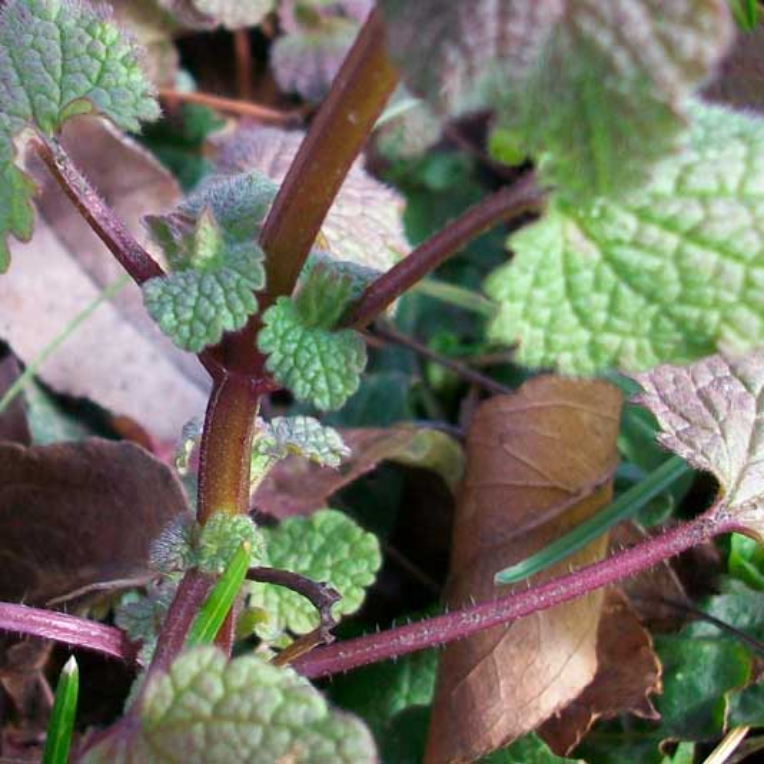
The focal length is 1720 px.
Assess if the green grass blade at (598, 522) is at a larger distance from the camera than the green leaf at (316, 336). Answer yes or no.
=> yes
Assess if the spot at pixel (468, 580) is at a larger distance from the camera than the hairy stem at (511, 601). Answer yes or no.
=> yes
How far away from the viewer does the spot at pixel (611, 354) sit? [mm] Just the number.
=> 178
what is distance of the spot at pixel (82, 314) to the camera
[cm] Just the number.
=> 28.8
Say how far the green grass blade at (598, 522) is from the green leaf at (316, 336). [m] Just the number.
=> 0.065
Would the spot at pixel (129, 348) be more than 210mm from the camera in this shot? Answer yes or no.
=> yes
